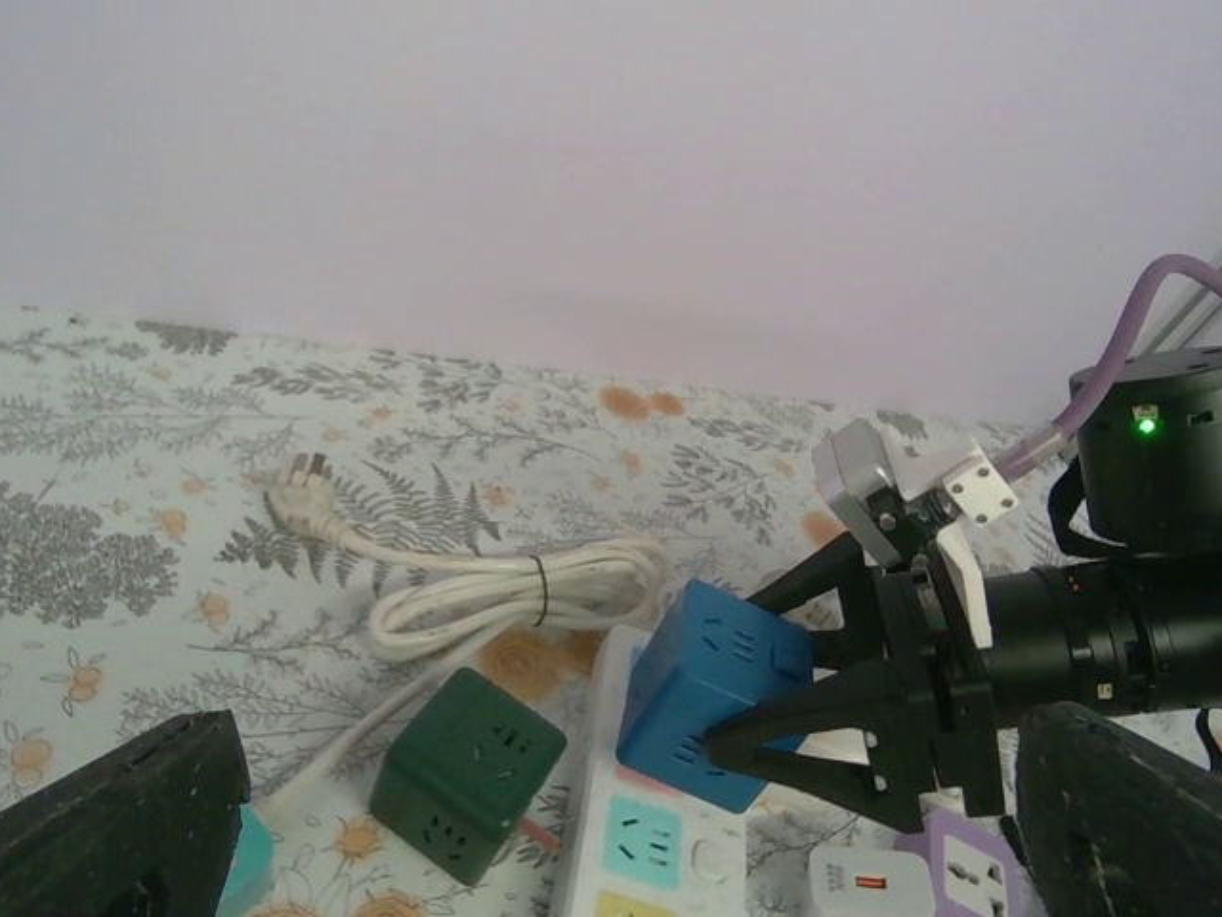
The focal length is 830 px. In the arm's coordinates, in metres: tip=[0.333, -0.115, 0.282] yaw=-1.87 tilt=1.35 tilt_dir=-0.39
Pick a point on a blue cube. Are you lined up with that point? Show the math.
Blue cube: pixel (726, 658)
Going straight down, the gripper lands: below the picture
Offset right in the picture ≈ 0.100 m
Offset up in the picture ≈ 0.150 m
Picture right, in the arm's axes = (cos(yaw), sin(yaw)) = (cos(-1.87), sin(-1.87)) = (-0.295, -0.956)
Picture up, in the arm's axes = (-sin(yaw), cos(yaw)) = (0.956, -0.295)
Move = offset right · picture right + offset up · picture up = 0.100 · (-0.295, -0.956) + 0.150 · (0.956, -0.295) = (0.114, -0.140) m
Goal = tip + move = (0.333, -0.115) + (0.114, -0.140) = (0.447, -0.255) m
Length of the move = √(0.114² + (-0.140)²) = 0.181 m
Lined up (within 0.02 m)? 0.181 ≥ 0.02, so no
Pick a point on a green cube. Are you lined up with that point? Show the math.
Green cube: pixel (466, 765)
Going straight down, the gripper lands: below the picture
Offset right in the picture ≈ 0.016 m
Offset up in the picture ≈ 0.123 m
Picture right, in the arm's axes = (cos(yaw), sin(yaw)) = (cos(-1.87), sin(-1.87)) = (-0.295, -0.956)
Picture up, in the arm's axes = (-sin(yaw), cos(yaw)) = (0.956, -0.295)
Move = offset right · picture right + offset up · picture up = 0.016 · (-0.295, -0.956) + 0.123 · (0.956, -0.295) = (0.113, -0.052) m
Goal = tip + move = (0.333, -0.115) + (0.113, -0.052) = (0.446, -0.167) m
Length of the move = √(0.113² + (-0.052)²) = 0.124 m
Lined up (within 0.02 m)? 0.124 ≥ 0.02, so no
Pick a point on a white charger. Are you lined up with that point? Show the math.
White charger: pixel (865, 879)
Going straight down, the gripper lands: below the picture
Offset right in the picture ≈ 0.194 m
Offset up in the picture ≈ 0.109 m
Picture right, in the arm's axes = (cos(yaw), sin(yaw)) = (cos(-1.87), sin(-1.87)) = (-0.295, -0.956)
Picture up, in the arm's axes = (-sin(yaw), cos(yaw)) = (0.956, -0.295)
Move = offset right · picture right + offset up · picture up = 0.194 · (-0.295, -0.956) + 0.109 · (0.956, -0.295) = (0.047, -0.218) m
Goal = tip + move = (0.333, -0.115) + (0.047, -0.218) = (0.380, -0.333) m
Length of the move = √(0.047² + (-0.218)²) = 0.223 m
Lined up (within 0.02 m)? 0.223 ≥ 0.02, so no
